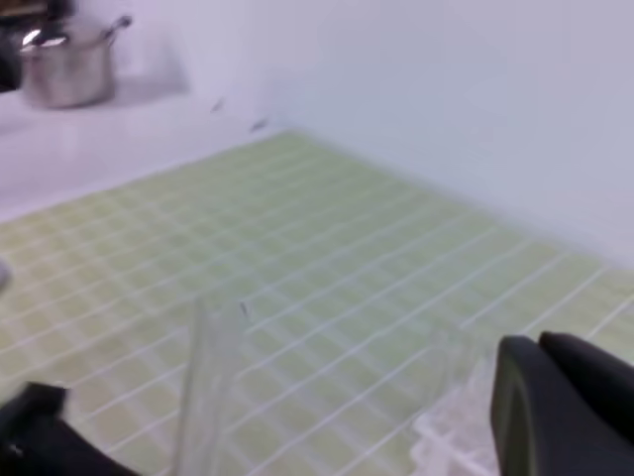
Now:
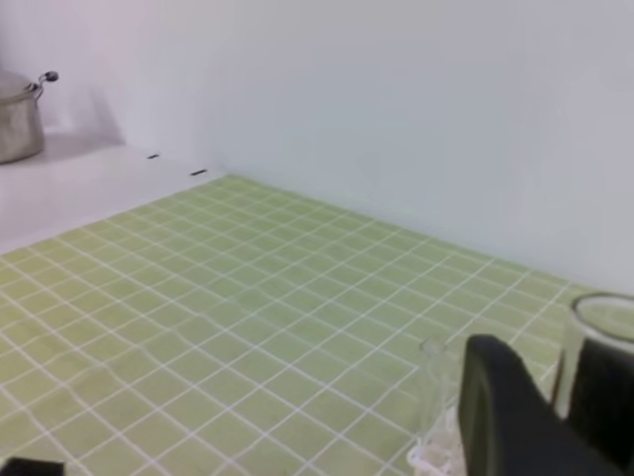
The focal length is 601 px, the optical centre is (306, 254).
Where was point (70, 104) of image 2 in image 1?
[142, 50]
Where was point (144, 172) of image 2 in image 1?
[206, 123]
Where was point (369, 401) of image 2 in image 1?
[391, 366]
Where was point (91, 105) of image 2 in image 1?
[161, 52]
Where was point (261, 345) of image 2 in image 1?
[298, 306]
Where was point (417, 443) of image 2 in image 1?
[426, 411]
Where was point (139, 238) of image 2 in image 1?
[196, 191]
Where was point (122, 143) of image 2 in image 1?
[188, 91]
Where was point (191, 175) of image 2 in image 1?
[250, 129]
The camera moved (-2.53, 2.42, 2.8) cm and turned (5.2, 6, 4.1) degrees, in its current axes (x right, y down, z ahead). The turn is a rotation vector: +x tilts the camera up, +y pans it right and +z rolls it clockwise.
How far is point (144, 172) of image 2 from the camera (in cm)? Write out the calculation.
Same point in image 1: (206, 123)
Lens distortion: small
With the camera's turn undone = (206, 123) rotated by (-5.2, -6, -4.1) degrees = (135, 187)
Parallax in y = 187 − 172 = 15 px
Pixels from centre = 187 − 254 = -67 px
Depth = (focal length × move down − pixels from centre × move ahead) ÷ parallax = (601 × 2.42 − (-67) × 2.8) ÷ 15 = (1454.42 − (-187.6)) ÷ 15 = 1642.02 ÷ 15 = 109.5 cm
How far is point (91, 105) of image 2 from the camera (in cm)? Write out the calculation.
Same point in image 1: (161, 52)
Lens distortion: small
With the camera's turn undone = (161, 52) rotated by (-5.2, -6, -4.1) degrees = (85, 119)
Parallax in y = 119 − 105 = 14 px
Pixels from centre = 119 − 254 = -135 px
Depth = (focal length × move down − pixels from centre × move ahead) ÷ parallax = (601 × 2.42 − (-135) × 2.8) ÷ 14 = (1454.42 − (-378)) ÷ 14 = 1832.42 ÷ 14 = 130.9 cm
